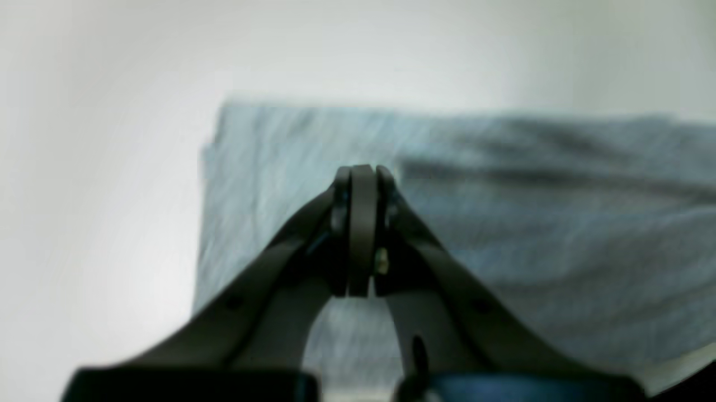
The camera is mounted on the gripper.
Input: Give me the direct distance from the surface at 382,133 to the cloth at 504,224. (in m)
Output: 0.094 metres.
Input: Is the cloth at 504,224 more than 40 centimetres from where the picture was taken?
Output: No.
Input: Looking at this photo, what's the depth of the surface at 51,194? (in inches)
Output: 6.9 inches.
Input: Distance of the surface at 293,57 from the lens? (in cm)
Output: 18.8 centimetres.
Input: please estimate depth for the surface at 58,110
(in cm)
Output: 17.5 centimetres.
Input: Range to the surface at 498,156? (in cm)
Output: 18.9 centimetres.
